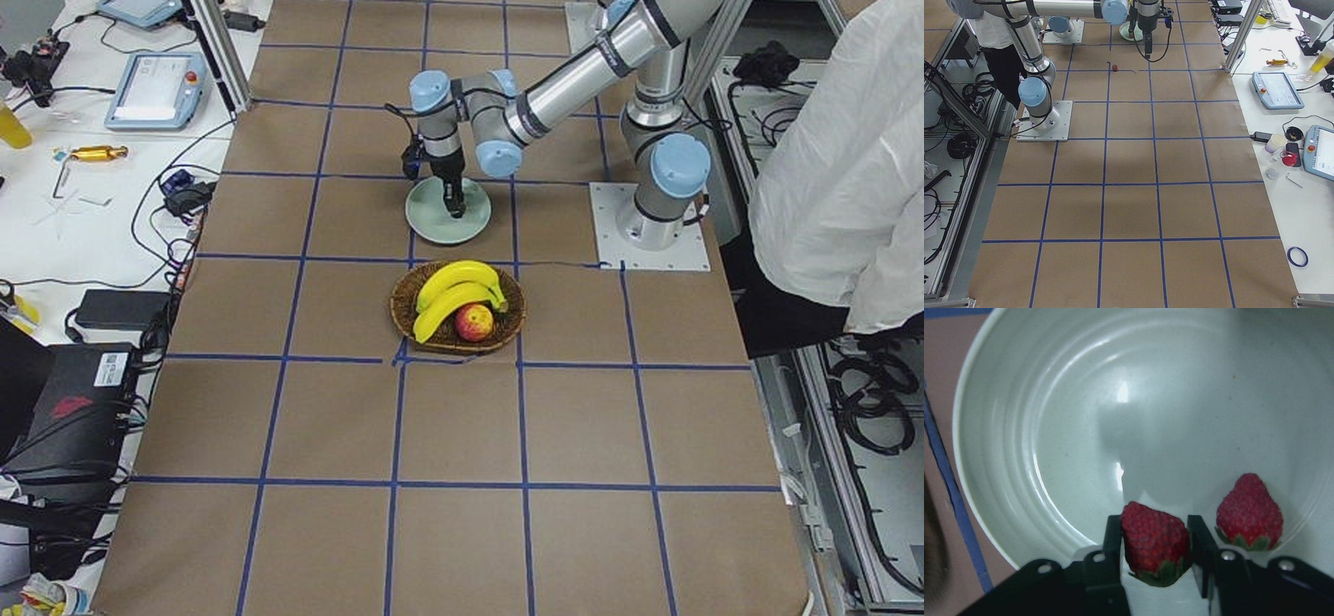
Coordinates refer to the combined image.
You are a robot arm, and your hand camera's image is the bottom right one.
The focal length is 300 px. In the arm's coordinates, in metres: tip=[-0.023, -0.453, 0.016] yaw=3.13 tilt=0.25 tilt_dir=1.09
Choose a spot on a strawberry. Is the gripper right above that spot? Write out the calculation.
Strawberry: at (1156, 541)
Spot straight below the gripper: (1155, 533)
Gap right in the picture: about 0.002 m
Gap up in the picture: about 0.015 m (measured in the arm's xy plane; from this camera angle, the point appears below the landing spot)
Picture right, in the arm's axes = (cos(yaw), sin(yaw)) = (cos(3.13), sin(3.13)) = (-1.000, 0.012)
Picture up, in the arm's axes = (-sin(yaw), cos(yaw)) = (-0.012, -1.000)
Move = gap right * picture right + gap up * picture up = 0.002 * (-1.000, 0.012) + 0.015 * (-0.012, -1.000) = (-0.002, -0.015) m
New position = tip + move = (-0.023, -0.453) + (-0.002, -0.015) = (-0.025, -0.468) m
Distance to move = sqrt((-0.002)^2 + (-0.015)^2) = 0.015 m
Lined up (within 0.02 m)? 0.015 < 0.02, so yes
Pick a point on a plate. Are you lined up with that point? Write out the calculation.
Plate: at (1161, 430)
Spot straight below the gripper: (1155, 533)
Gap right in the picture: about 0.002 m
Gap up in the picture: about 0.054 m
Picture right, in the arm's axes = (cos(yaw), sin(yaw)) = (cos(3.13), sin(3.13)) = (-1.000, 0.012)
Picture up, in the arm's axes = (-sin(yaw), cos(yaw)) = (-0.012, -1.000)
Move = gap right * picture right + gap up * picture up = 0.002 * (-1.000, 0.012) + 0.054 * (-0.012, -1.000) = (-0.003, -0.054) m
New position = tip + move = (-0.023, -0.453) + (-0.003, -0.054) = (-0.026, -0.507) m
Distance to move = sqrt((-0.003)^2 + (-0.054)^2) = 0.054 m
Lined up (within 0.02 m)? 0.054 >= 0.02, so no
